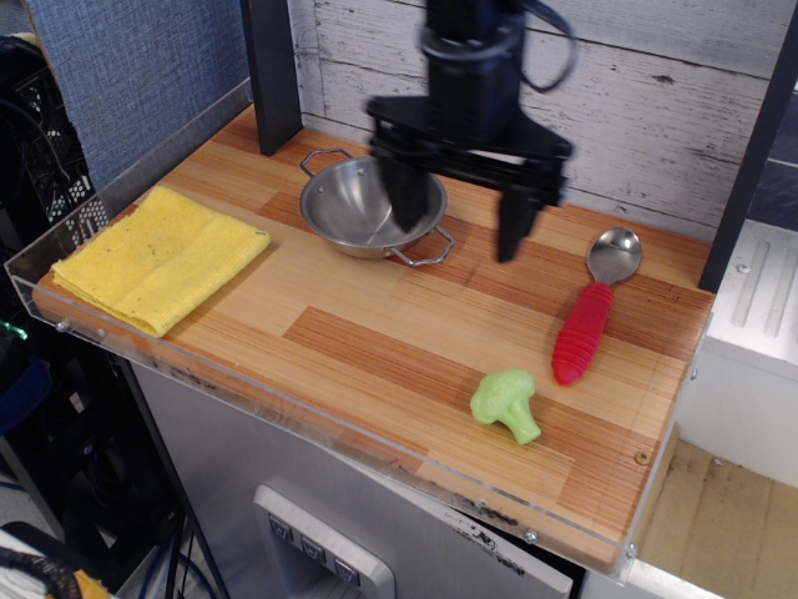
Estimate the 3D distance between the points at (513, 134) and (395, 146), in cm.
5.7
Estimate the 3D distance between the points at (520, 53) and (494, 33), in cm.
4.1
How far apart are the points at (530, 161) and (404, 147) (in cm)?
6.3
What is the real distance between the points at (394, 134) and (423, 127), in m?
0.02
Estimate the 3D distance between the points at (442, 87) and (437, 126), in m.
0.02
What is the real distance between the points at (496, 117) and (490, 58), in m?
0.04
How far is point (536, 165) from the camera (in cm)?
34.2
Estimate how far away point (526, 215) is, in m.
0.35
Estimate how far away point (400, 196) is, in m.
0.38
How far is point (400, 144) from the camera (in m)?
0.36
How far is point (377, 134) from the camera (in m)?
0.37
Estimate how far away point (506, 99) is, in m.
0.34
